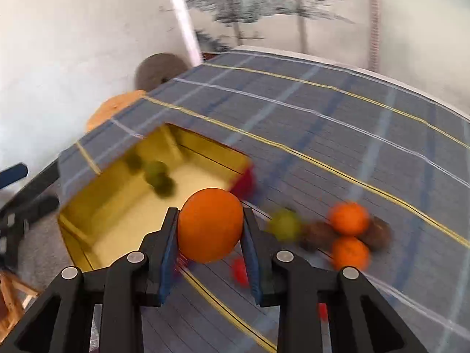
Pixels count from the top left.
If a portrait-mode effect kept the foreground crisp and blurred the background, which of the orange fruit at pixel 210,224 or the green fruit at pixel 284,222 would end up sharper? The orange fruit
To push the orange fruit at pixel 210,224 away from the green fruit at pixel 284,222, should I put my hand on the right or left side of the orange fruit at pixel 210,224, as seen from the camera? Right
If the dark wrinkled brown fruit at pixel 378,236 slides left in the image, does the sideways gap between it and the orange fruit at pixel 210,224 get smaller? Yes
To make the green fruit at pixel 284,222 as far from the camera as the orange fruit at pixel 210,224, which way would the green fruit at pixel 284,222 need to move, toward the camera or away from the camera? Toward the camera
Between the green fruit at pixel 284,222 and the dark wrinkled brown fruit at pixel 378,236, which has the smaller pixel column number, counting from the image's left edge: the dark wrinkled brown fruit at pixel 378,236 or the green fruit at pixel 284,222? The green fruit
